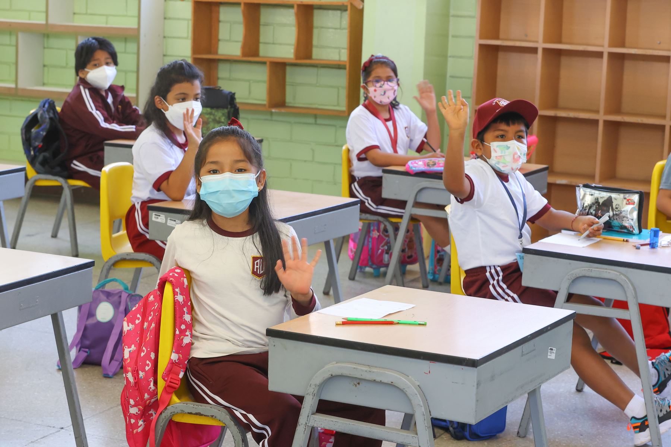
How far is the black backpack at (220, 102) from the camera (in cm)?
546.1
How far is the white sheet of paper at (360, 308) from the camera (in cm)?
202.7
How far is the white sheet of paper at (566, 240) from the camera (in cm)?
290.2
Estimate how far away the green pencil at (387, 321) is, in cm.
190.9
